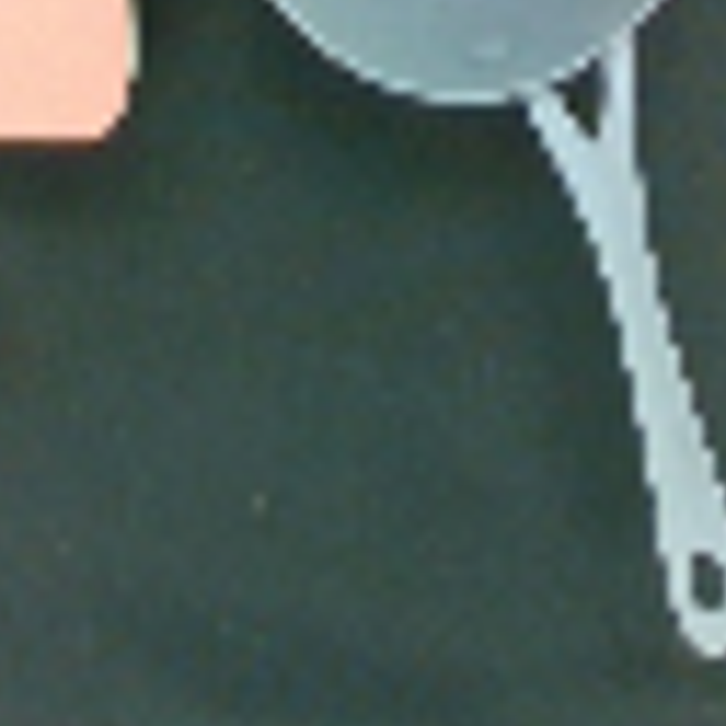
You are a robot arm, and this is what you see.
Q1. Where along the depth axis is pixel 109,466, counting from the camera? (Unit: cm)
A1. about 33.2cm

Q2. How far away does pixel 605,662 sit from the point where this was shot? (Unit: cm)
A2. about 35.5cm

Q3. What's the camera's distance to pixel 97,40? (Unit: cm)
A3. about 26.8cm

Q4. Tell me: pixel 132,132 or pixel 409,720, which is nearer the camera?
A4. pixel 132,132

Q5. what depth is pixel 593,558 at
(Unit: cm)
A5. about 34.6cm

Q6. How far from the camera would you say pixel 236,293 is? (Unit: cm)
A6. about 32.2cm

